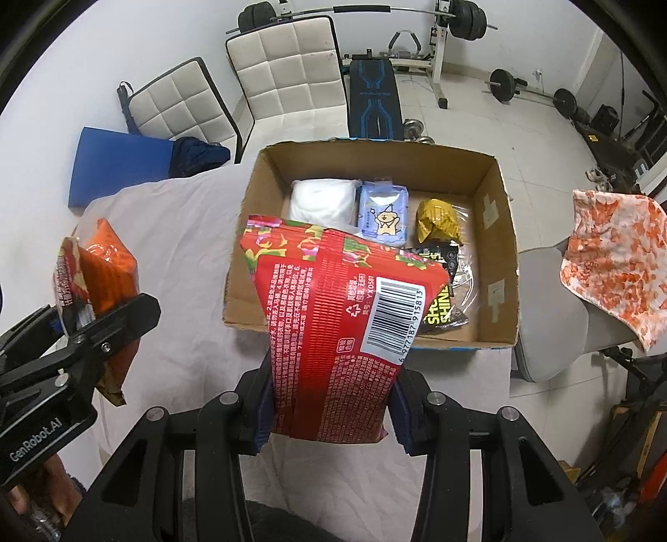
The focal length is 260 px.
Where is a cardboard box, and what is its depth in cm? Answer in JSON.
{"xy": [498, 234], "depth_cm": 28.5}
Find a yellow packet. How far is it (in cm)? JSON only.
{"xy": [437, 219], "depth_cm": 31.5}
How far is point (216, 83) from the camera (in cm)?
71.8
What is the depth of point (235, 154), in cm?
88.4
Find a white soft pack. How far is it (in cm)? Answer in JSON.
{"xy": [322, 202], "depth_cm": 34.1}
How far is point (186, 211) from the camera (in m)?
0.453
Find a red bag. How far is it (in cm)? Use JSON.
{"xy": [333, 334], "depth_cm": 8.3}
